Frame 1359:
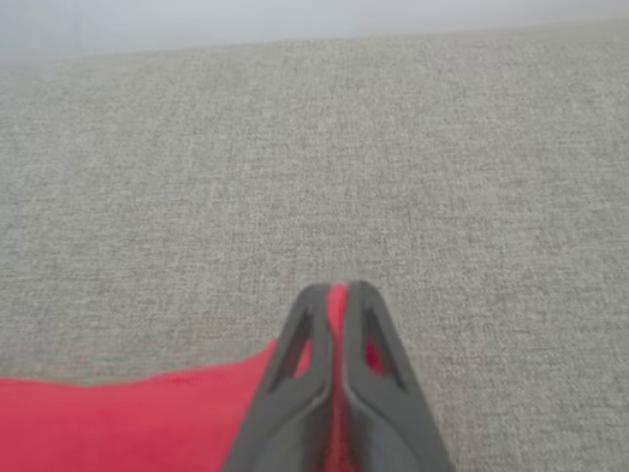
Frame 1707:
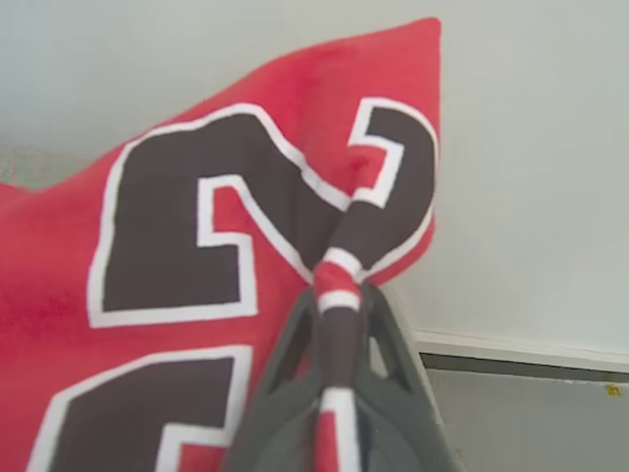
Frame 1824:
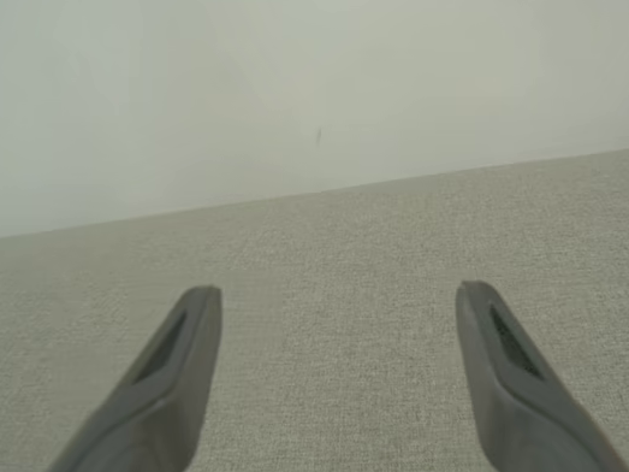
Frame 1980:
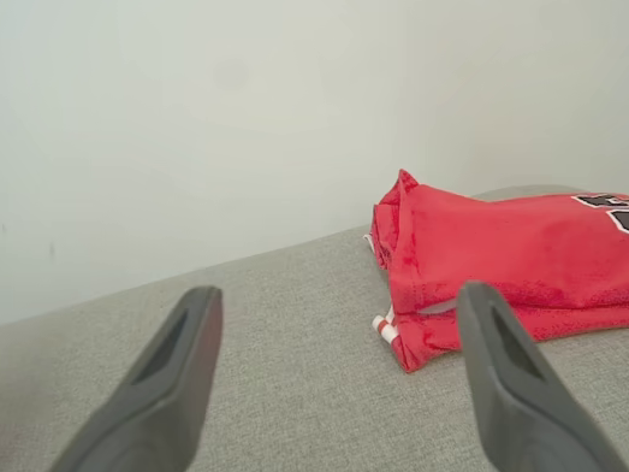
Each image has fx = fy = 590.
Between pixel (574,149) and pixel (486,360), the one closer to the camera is pixel (486,360).
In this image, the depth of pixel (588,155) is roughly sixty-seven centimetres.
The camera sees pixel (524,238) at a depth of thirty-three centimetres.
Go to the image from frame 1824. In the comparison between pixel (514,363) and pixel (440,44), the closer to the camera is pixel (514,363).
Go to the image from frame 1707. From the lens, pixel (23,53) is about thirty-six centimetres away.
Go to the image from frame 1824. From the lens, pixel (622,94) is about fifty-five centimetres away.
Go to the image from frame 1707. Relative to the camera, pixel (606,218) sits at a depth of fifty centimetres.
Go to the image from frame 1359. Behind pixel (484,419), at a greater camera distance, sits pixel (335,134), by nine centimetres.
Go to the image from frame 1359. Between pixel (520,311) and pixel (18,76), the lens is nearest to pixel (520,311).
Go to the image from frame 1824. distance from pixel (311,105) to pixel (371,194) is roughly twenty centimetres
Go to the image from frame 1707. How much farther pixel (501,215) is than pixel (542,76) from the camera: eight centimetres.
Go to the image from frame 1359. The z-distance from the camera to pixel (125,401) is fifteen centimetres.
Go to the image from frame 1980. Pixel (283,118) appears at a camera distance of sixty-one centimetres.
